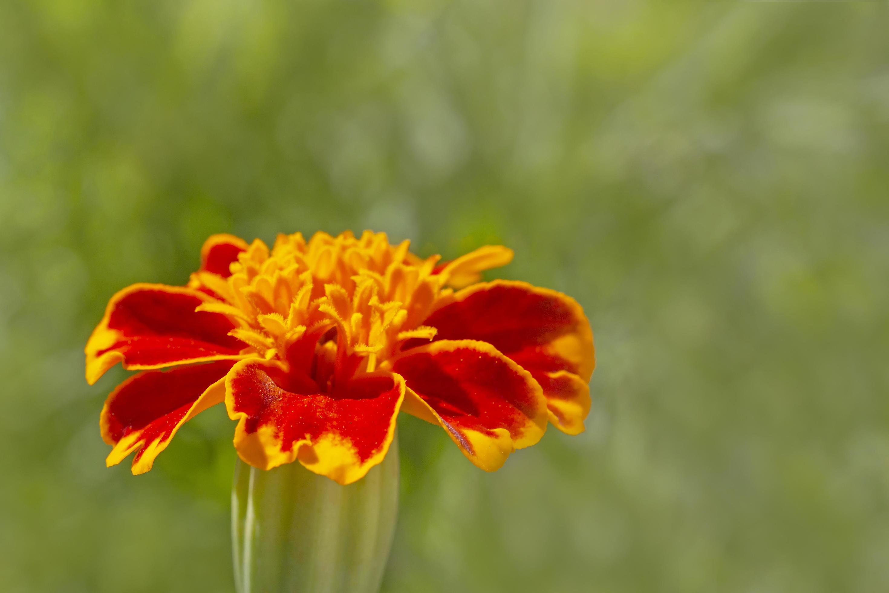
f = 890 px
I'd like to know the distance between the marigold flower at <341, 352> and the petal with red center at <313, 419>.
1cm.
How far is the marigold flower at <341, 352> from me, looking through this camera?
8cm.
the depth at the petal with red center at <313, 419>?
7cm.
